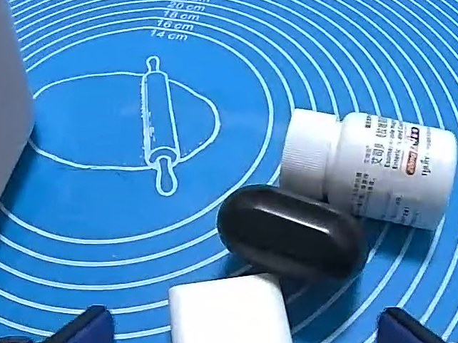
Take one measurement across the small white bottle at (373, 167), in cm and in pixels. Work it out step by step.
Real size ≈ 5.9 cm
Endpoints: (283, 149), (452, 183)
Apparent size = √((452 - 283)² + (183 - 149)²) = 172 px
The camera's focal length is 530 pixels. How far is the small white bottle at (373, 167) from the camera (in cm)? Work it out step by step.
Distance = focal length · real size / apparent size = 530 · 5.9 / 172 = 18.2 cm
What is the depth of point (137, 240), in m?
0.195
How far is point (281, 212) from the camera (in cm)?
15.7
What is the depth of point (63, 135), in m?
0.228
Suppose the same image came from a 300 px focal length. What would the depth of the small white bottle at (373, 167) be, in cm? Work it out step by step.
Distance = focal length · real size / apparent size = 300 · 5.9 / 172 = 10.3 cm
